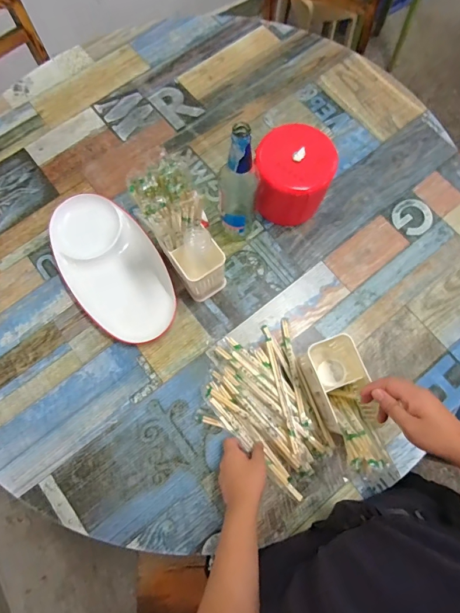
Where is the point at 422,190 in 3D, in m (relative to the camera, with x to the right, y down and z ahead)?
(0.414, -0.250, 0.794)

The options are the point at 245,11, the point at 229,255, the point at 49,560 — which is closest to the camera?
the point at 229,255

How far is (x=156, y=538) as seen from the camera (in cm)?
62.2

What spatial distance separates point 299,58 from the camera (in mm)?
882

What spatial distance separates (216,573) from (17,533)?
1228 millimetres

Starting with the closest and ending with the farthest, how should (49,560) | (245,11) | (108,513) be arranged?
(108,513), (49,560), (245,11)

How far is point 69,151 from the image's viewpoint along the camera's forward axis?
2.702 ft

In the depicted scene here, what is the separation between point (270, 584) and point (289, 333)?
0.390 m

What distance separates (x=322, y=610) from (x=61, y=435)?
51.2 centimetres

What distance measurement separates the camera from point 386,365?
0.699 m

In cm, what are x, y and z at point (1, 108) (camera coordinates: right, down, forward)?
(-52.2, -45.1, 84.6)

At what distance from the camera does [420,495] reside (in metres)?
0.570

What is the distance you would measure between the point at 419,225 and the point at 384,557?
0.648 metres

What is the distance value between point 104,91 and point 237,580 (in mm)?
973

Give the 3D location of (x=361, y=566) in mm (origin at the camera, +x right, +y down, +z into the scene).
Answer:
(125, 248, 353)

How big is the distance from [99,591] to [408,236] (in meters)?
1.373

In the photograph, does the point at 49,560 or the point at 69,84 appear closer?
the point at 69,84

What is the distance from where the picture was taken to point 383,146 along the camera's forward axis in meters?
0.837

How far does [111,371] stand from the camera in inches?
27.47

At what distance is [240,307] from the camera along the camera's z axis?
2.394 feet

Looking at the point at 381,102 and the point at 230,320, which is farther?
the point at 381,102

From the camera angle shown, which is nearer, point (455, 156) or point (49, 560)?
point (455, 156)

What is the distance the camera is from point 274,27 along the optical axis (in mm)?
908
